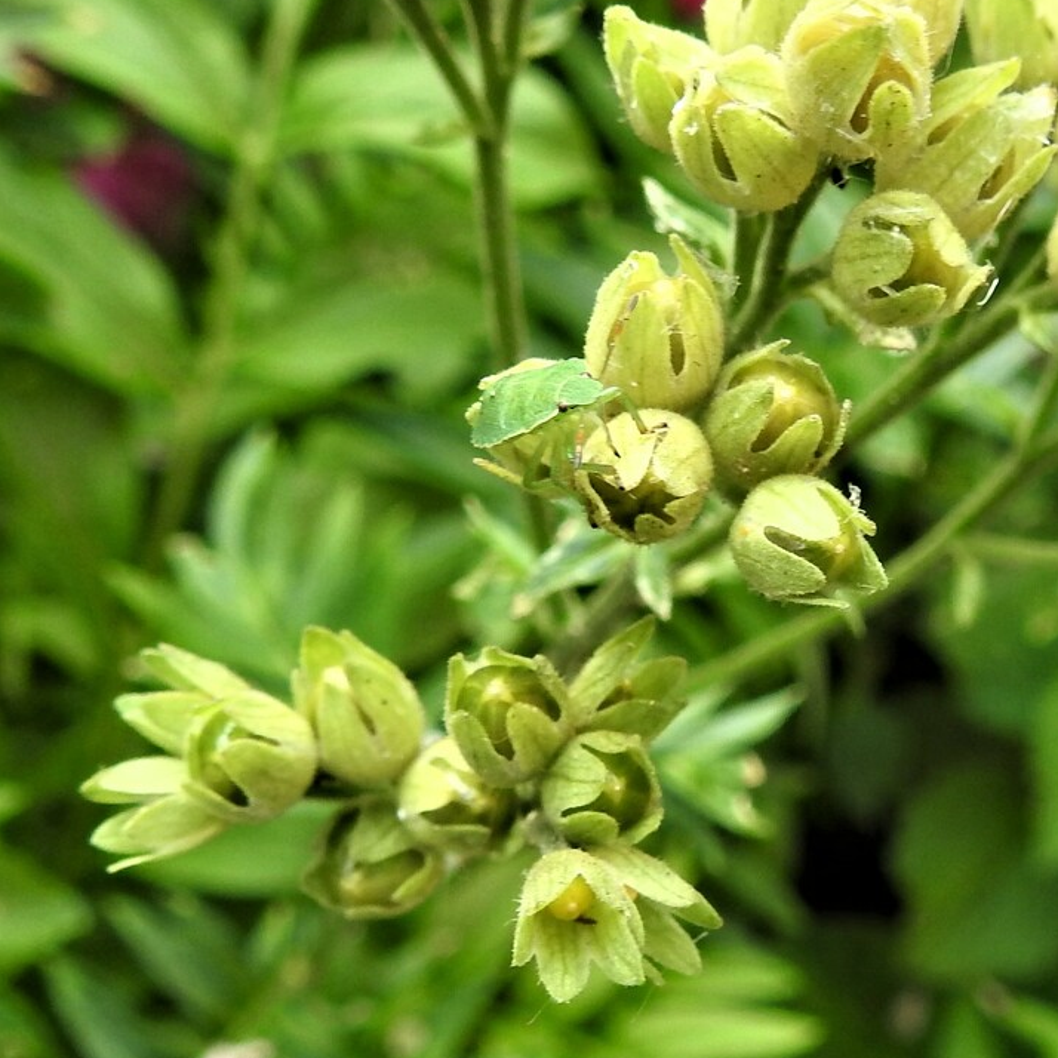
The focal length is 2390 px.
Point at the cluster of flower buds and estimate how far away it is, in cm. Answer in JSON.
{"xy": [433, 786], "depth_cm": 14.2}
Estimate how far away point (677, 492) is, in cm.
13.3
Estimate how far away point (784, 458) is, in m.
0.135
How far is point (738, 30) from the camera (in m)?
0.141
